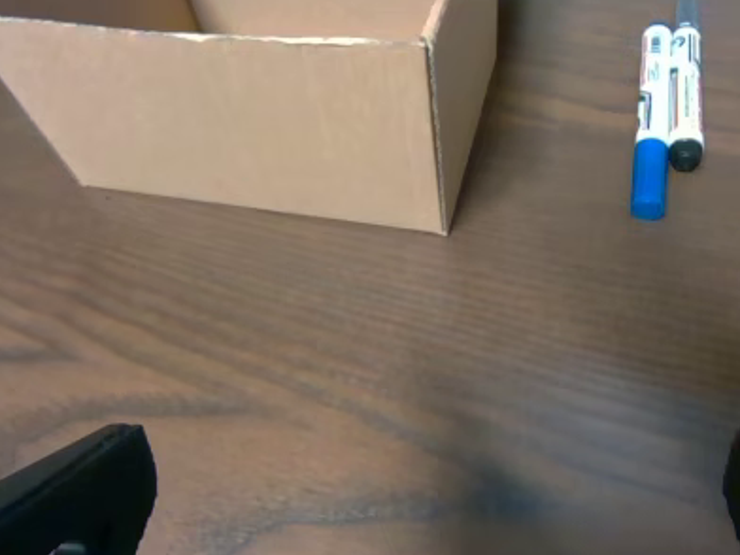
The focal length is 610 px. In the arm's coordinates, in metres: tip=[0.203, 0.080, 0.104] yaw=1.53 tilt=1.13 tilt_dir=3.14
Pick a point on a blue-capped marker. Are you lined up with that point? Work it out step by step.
Blue-capped marker: at (650, 176)
Where the gripper would land if lowered vertically: below the picture
Offset right in the picture ~ 0.088 m
Offset up in the picture ~ 0.161 m
Picture right, in the arm's axes = (cos(yaw), sin(yaw)) = (cos(1.53), sin(1.53)) = (0.041, 0.999)
Picture up, in the arm's axes = (-sin(yaw), cos(yaw)) = (-0.999, 0.041)
Move = offset right * picture right + offset up * picture up = 0.088 * (0.041, 0.999) + 0.161 * (-0.999, 0.041) = (-0.157, 0.095) m
Goal = tip + move = (0.203, 0.080) + (-0.157, 0.095) = (0.046, 0.175) m
Distance to move = sqrt((-0.157)**2 + 0.095**2) = 0.184 m
Lined up (within 0.02 m)? 0.184 >= 0.02, so no
